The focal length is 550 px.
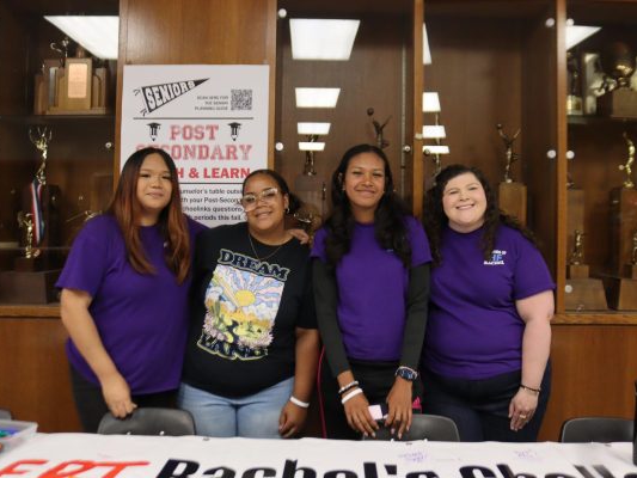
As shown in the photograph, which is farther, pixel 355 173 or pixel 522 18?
pixel 522 18

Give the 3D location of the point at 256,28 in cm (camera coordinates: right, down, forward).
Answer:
(-29, -98, 257)

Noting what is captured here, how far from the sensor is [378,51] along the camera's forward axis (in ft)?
9.71

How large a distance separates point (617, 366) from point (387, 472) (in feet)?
5.39

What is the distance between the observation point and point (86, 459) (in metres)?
1.33

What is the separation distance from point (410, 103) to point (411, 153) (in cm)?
27

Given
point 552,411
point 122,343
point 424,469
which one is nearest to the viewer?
point 424,469

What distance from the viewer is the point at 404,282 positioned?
6.36 ft

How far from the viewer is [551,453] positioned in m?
1.38

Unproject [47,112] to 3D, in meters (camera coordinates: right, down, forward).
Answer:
(-1.33, -0.62, 2.75)

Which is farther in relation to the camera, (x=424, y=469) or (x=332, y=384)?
(x=332, y=384)

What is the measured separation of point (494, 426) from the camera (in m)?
1.93

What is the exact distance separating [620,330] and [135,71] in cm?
249

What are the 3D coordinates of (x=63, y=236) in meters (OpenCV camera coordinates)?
(-1.23, -0.01, 2.70)

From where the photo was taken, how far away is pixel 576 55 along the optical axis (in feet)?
8.67

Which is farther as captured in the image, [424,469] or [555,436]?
[555,436]

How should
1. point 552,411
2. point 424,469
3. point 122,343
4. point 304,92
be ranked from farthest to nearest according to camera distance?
point 304,92
point 552,411
point 122,343
point 424,469

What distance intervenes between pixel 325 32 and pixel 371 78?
0.33m

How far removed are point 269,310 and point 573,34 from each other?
1.93m

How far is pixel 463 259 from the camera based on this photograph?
1994mm

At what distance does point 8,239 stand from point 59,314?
496 millimetres

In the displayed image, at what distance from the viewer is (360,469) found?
129cm

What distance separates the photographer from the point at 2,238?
8.73 ft
